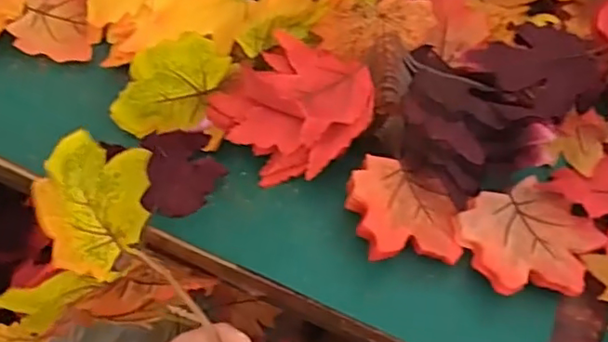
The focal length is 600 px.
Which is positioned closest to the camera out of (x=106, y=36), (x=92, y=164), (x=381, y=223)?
(x=92, y=164)

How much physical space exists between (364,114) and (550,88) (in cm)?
13.8

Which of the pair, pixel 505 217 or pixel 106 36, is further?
pixel 106 36

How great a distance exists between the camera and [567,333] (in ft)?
1.22

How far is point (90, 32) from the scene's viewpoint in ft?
1.56

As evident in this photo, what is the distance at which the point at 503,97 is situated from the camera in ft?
1.33

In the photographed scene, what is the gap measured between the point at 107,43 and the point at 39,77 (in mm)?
58

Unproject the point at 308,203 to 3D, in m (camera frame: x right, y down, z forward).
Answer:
(0.003, 0.022, 0.405)

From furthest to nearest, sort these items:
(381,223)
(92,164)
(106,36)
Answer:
(106,36) > (381,223) > (92,164)

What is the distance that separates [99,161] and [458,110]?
229 mm

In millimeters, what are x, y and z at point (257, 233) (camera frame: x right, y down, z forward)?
(-30, 41, 392)

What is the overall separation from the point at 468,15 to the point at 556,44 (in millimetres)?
68

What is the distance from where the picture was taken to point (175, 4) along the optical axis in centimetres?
45.5

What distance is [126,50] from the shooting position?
45.5cm

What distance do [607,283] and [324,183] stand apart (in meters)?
0.19

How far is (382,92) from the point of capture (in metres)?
0.41

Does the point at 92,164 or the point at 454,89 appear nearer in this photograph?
the point at 92,164

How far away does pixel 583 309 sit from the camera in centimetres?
38.1

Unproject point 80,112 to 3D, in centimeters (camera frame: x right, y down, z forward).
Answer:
(-17.0, -4.4, 45.6)

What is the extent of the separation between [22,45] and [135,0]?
0.09m

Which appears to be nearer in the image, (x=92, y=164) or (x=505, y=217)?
(x=92, y=164)

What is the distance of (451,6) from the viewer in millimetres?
458

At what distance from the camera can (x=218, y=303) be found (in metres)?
0.61
